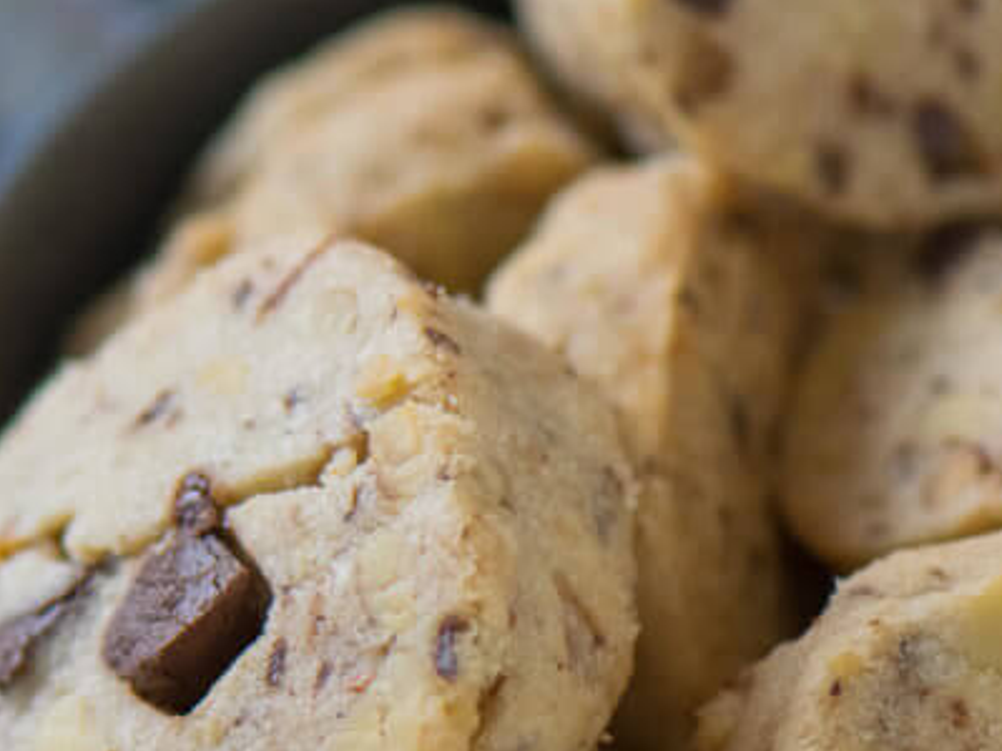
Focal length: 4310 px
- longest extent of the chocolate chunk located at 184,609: 1.2 centimetres
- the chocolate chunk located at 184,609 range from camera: 22.8 centimetres
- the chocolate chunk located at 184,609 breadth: 0.7 centimetres
